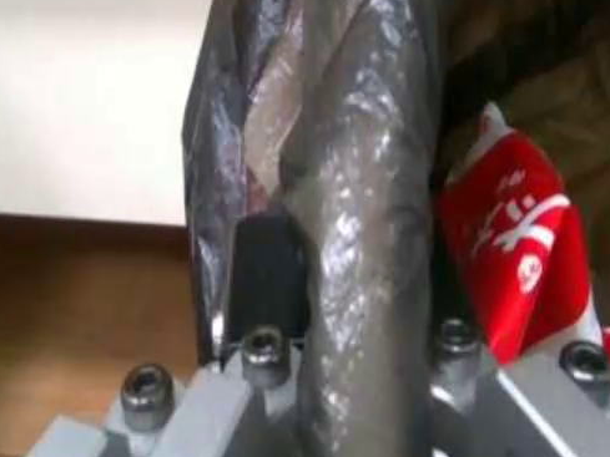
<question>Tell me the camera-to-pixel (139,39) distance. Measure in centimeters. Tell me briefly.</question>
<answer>The range from the camera to pixel (139,39) is 27.9 centimeters.</answer>
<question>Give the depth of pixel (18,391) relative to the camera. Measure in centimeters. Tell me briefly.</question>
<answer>The camera is separated from pixel (18,391) by 54.5 centimeters.</answer>
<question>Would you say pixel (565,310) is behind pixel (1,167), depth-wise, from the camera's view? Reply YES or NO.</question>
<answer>NO</answer>
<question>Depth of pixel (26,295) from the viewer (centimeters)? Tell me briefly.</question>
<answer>Seen from the camera, pixel (26,295) lies at a depth of 61.4 centimeters.</answer>
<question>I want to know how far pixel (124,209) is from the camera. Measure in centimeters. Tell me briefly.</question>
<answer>In camera coordinates, pixel (124,209) has a depth of 35.4 centimeters.</answer>
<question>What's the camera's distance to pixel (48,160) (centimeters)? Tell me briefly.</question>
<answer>In this image, the depth of pixel (48,160) is roughly 33.1 centimeters.</answer>
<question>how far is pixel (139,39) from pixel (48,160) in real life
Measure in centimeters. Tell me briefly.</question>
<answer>Pixel (139,39) lies at a distance from pixel (48,160) of about 9.2 centimeters.</answer>
